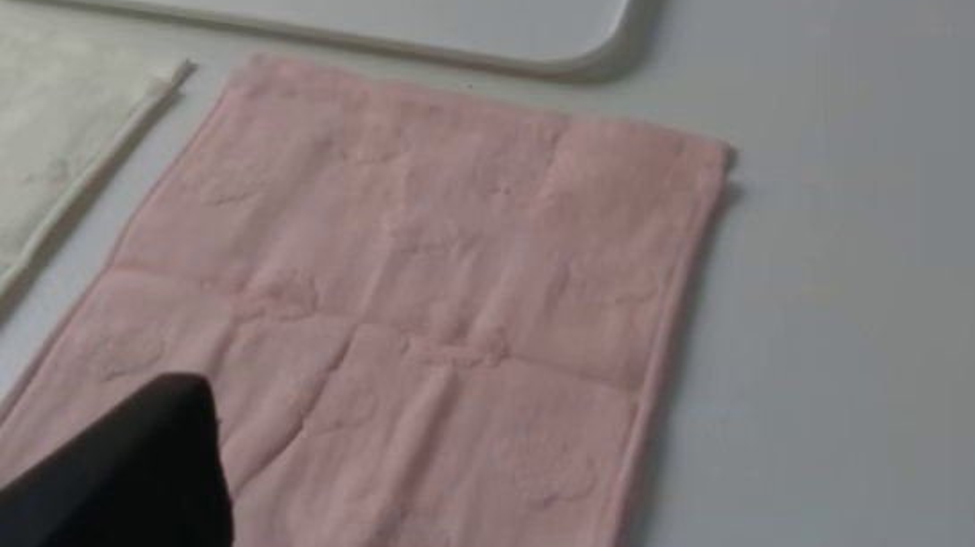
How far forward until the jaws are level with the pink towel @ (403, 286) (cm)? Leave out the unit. 27.9
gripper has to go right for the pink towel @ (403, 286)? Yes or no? No
